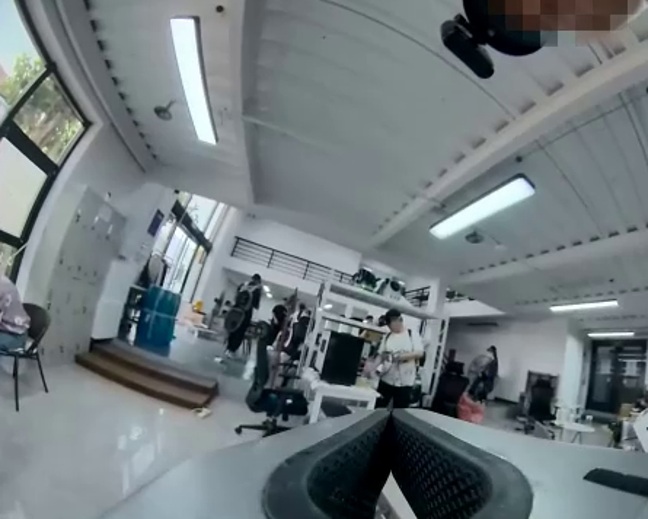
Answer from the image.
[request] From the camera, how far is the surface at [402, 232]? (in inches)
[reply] Close to 121.7 inches.
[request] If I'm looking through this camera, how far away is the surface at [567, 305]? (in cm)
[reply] Roughly 242.6 centimetres.
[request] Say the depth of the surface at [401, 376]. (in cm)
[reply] 200.3 centimetres from the camera.
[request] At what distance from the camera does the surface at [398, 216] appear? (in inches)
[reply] 106.0 inches or so.
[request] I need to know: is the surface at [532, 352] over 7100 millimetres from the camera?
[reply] nope
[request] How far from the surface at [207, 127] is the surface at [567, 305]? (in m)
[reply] approx 5.732 metres
